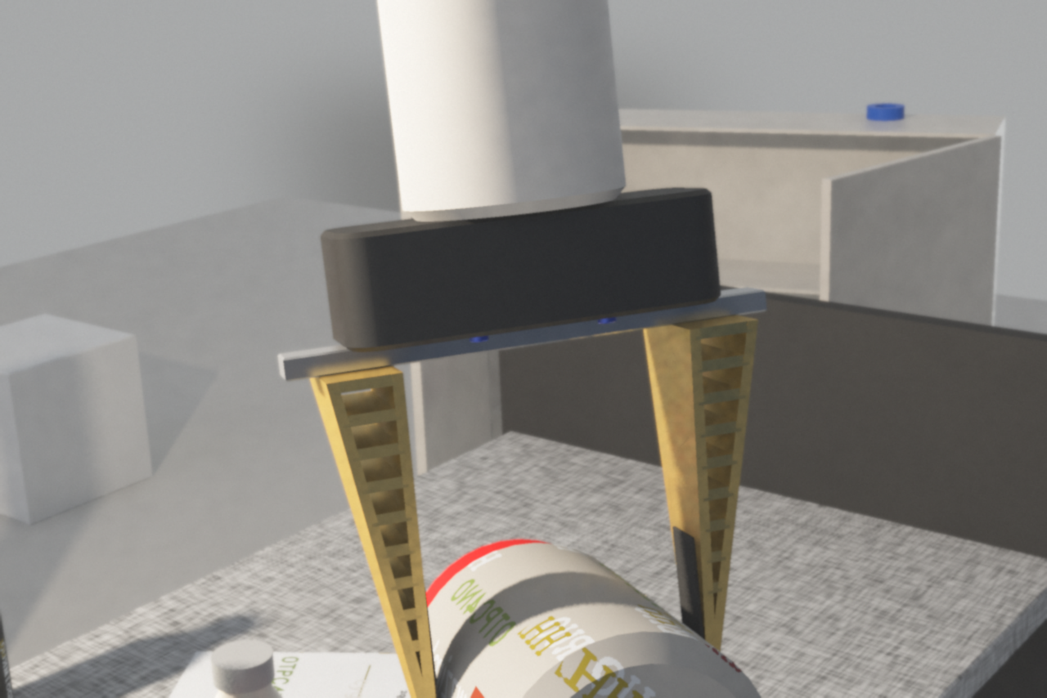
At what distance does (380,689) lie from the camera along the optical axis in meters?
1.079

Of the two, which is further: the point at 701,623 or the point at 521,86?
the point at 701,623

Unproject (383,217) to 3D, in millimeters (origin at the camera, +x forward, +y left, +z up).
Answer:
(6534, 593, 559)

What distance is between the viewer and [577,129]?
0.375 meters

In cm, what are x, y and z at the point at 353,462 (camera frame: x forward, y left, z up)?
(38.1, 4.2, -2.8)

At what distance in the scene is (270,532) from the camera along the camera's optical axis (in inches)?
134.71

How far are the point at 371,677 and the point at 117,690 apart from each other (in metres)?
0.180

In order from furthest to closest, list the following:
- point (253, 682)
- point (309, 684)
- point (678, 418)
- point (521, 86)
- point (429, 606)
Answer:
point (309, 684) > point (253, 682) > point (429, 606) > point (678, 418) > point (521, 86)

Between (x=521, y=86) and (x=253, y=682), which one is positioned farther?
(x=253, y=682)

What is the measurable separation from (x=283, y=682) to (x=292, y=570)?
18.6 centimetres

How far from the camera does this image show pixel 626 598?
0.398 meters

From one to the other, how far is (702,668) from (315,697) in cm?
74.8

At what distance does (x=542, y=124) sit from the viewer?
0.371m

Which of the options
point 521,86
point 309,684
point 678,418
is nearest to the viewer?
point 521,86

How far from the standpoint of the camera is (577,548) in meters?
1.290

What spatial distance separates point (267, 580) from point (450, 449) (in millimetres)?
1130

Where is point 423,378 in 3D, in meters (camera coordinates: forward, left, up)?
(2.219, 0.144, -0.042)

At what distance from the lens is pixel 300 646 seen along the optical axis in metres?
1.143

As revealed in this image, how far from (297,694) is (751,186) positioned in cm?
162.3

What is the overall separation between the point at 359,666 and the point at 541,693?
0.776m

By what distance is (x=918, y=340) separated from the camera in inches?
49.45

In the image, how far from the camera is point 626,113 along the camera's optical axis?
99.47 inches
